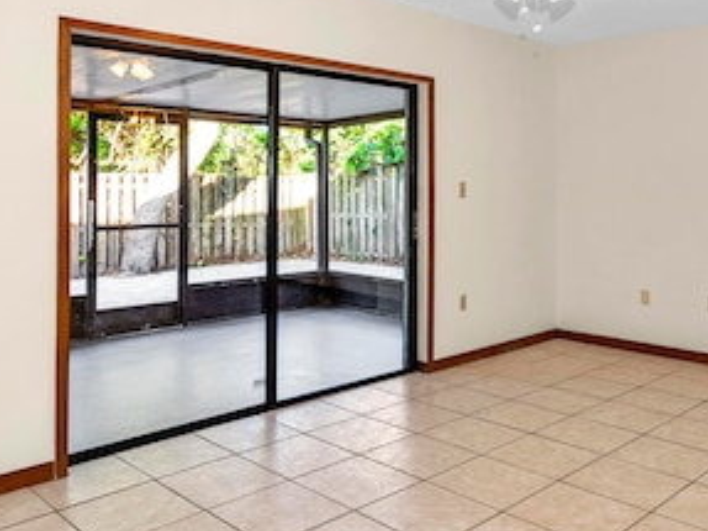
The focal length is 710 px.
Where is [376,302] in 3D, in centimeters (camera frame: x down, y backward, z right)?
(32, -662, 22)

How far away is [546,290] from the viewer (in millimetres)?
5904

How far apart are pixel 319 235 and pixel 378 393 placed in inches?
54.5

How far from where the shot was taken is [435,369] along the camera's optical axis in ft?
16.5

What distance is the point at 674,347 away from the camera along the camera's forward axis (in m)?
5.33

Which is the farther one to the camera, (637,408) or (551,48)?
(551,48)

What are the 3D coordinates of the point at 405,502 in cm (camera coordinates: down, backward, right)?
(97, -305, 23)

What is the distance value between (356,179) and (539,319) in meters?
1.93

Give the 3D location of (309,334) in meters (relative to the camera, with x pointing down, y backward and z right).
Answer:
(0.56, -6.10, -0.36)

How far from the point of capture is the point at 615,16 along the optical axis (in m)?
4.66

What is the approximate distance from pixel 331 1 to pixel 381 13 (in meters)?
0.42

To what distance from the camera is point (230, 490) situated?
3.21 m

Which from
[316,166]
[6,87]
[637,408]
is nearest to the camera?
[6,87]

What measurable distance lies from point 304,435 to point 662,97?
365 centimetres

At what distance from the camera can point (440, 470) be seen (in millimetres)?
3363

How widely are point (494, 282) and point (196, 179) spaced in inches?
93.0

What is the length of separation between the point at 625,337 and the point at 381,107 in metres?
2.68

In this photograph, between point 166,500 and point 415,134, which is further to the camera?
point 415,134

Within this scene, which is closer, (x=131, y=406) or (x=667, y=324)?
(x=131, y=406)

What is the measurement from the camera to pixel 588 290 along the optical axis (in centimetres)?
581

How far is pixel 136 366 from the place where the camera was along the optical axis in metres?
5.18

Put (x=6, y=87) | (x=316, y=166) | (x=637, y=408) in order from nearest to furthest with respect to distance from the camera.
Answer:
1. (x=6, y=87)
2. (x=637, y=408)
3. (x=316, y=166)

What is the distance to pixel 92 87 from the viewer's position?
488 cm
